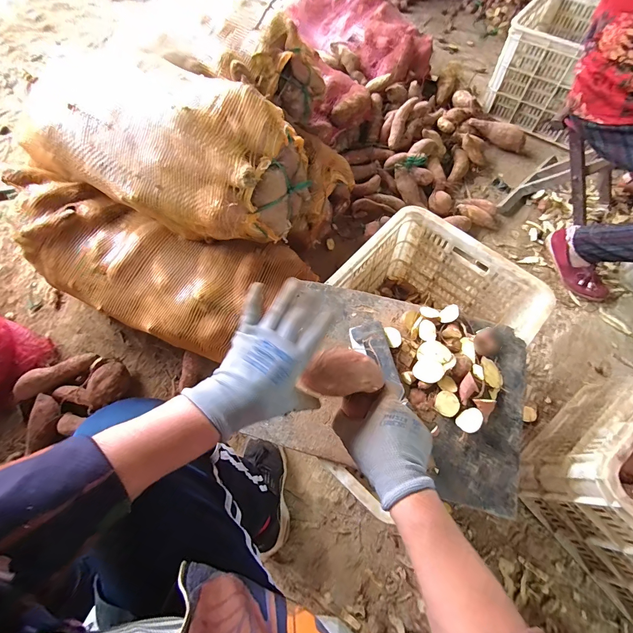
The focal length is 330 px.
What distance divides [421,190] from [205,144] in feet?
2.36

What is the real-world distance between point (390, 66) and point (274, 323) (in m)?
1.18

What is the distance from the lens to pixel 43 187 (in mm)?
709

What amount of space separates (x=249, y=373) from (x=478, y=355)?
1.322ft

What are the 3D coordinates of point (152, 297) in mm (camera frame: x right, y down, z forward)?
(-348, -41, 703)

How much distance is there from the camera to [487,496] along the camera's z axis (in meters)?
0.48

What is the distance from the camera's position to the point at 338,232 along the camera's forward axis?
1.02 m

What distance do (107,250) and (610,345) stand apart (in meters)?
1.22

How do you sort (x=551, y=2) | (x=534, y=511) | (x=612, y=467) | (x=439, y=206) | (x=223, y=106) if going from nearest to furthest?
(x=612, y=467) < (x=223, y=106) < (x=534, y=511) < (x=439, y=206) < (x=551, y=2)

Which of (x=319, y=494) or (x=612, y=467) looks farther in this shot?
(x=319, y=494)

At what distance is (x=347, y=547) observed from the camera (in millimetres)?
718

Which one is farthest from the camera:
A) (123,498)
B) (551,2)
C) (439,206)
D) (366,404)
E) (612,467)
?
(551,2)

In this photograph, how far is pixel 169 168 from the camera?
597 millimetres

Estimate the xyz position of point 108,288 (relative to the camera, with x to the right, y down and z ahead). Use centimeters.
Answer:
(-44.7, -6.1, 71.4)

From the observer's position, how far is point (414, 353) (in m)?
0.57

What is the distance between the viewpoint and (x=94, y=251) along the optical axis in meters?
0.70

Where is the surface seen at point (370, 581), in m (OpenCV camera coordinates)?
(0.114, 0.556, 0.690)

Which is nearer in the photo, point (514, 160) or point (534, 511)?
point (534, 511)

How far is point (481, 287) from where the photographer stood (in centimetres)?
74.5

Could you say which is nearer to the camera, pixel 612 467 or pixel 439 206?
pixel 612 467

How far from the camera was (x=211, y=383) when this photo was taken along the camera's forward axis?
0.33 meters

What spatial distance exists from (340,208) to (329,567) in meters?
0.90

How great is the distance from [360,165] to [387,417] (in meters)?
0.92
